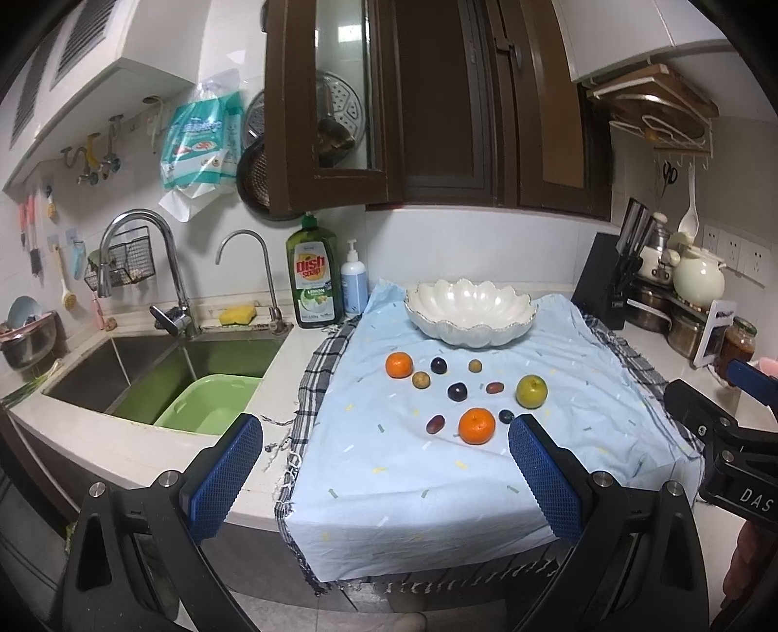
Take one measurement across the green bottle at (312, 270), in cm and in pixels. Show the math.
Real span ≈ 10.9 cm
Edge pixels: (289, 273), (338, 267)
Span in the image = √((338 − 289)² + (273 − 267)²) = 49 px
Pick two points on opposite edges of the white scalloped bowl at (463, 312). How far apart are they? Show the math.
Real span ≈ 27.1 cm
Edge pixels: (405, 307), (533, 320)
Span in the image = √((533 − 405)² + (320 − 307)²) = 129 px
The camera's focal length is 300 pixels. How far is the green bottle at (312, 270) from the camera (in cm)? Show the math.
Depth = focal length × real span ÷ span in the image = 300 × 10.9 ÷ 49 = 66.7 cm
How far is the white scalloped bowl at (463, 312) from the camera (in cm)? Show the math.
Depth = focal length × real span ÷ span in the image = 300 × 27.1 ÷ 129 = 63.0 cm
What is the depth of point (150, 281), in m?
0.732
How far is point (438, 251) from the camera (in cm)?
71.7
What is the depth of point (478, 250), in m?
0.715
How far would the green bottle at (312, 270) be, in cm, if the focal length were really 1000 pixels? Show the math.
Depth = focal length × real span ÷ span in the image = 1000 × 10.9 ÷ 49 = 222.4 cm
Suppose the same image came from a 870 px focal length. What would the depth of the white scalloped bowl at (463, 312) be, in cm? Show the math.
Depth = focal length × real span ÷ span in the image = 870 × 27.1 ÷ 129 = 182.8 cm
